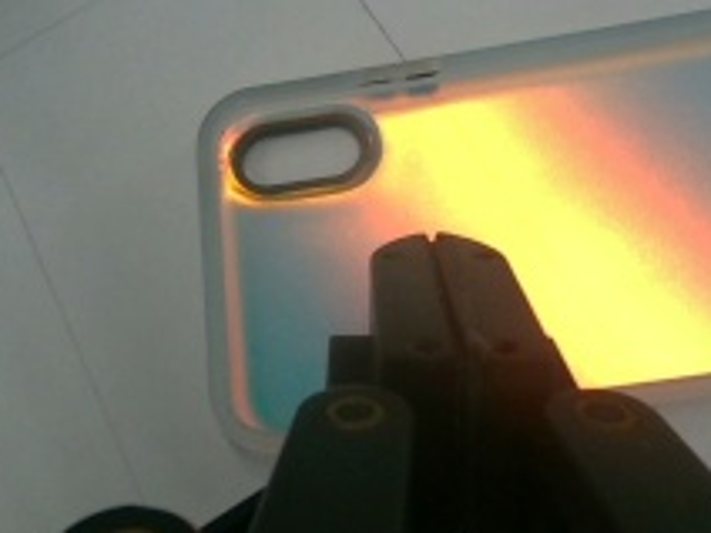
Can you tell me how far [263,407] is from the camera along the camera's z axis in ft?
0.472

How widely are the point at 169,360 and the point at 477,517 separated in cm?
9.1

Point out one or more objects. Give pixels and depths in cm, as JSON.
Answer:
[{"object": "case", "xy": [692, 175], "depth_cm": 14.2}]

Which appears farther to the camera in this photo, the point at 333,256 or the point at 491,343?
the point at 333,256

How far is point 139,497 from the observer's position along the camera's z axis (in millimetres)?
143

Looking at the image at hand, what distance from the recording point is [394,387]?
0.077 metres

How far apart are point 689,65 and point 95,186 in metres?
0.131

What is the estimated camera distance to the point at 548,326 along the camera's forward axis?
0.139 metres

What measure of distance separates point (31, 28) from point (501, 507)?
165 millimetres

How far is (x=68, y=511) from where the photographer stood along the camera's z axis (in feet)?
0.475

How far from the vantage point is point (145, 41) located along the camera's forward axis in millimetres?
174

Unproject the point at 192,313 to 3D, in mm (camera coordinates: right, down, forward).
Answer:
(-34, 10, 152)

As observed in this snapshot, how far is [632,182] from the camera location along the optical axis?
0.144m

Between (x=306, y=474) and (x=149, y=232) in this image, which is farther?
(x=149, y=232)

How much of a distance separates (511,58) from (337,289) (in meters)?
0.063

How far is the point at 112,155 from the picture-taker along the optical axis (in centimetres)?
16.6

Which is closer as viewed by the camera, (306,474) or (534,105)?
(306,474)

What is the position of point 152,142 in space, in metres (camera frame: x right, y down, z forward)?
(-0.046, -0.028, 0.166)
